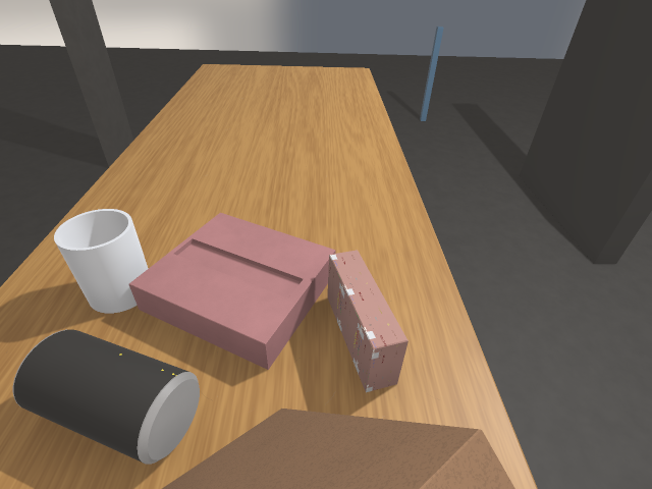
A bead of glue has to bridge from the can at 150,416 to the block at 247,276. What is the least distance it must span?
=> 0.051 m.
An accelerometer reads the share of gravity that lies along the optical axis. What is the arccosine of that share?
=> 51 degrees.
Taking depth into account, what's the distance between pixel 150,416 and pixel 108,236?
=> 0.236 m.
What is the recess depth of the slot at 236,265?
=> 0.006 m.
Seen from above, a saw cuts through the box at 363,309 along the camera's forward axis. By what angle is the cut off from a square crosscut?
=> 74 degrees.
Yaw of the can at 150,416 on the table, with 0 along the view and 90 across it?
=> 71 degrees.
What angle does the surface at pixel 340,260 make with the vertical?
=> 90 degrees.
